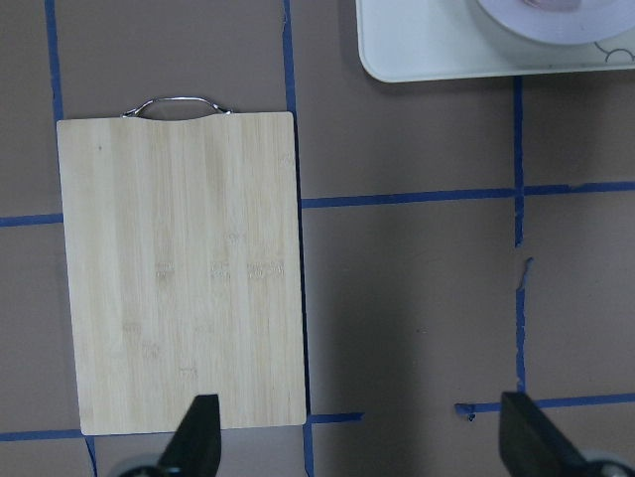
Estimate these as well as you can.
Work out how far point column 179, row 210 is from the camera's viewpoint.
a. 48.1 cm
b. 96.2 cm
a. 48.1 cm
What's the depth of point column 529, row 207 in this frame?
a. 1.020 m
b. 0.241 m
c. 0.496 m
c. 0.496 m
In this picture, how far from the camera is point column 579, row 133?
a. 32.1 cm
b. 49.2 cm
b. 49.2 cm
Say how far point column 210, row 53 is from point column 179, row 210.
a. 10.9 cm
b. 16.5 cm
b. 16.5 cm
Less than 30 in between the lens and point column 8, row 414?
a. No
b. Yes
b. Yes
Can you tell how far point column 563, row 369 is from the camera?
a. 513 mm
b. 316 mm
a. 513 mm
